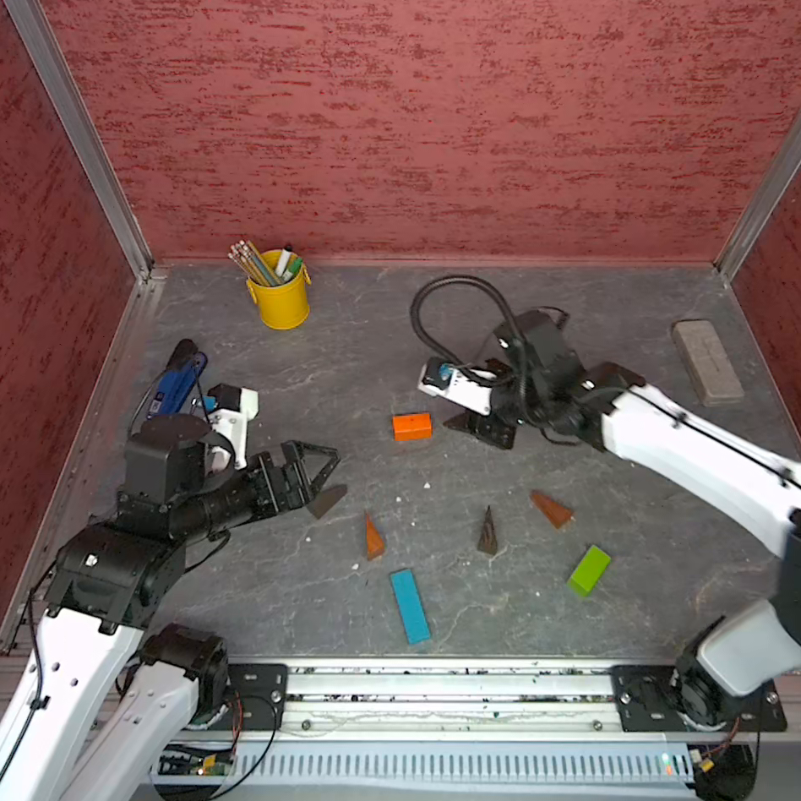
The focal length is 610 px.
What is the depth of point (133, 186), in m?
1.123
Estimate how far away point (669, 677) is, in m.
0.766
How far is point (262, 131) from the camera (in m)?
1.024
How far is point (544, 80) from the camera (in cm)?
95.0
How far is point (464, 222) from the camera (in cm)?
118.0
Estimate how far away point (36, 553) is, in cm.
92.2
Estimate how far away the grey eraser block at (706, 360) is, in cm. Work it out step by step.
True span: about 16.4 cm
Opposite edges: (685, 319), (727, 402)
Apparent span = sqrt((727 - 685)^2 + (402 - 319)^2) = 93 px
Distance = focal length * true span / apparent span = 610 * 16.4 / 93 = 107.6 cm
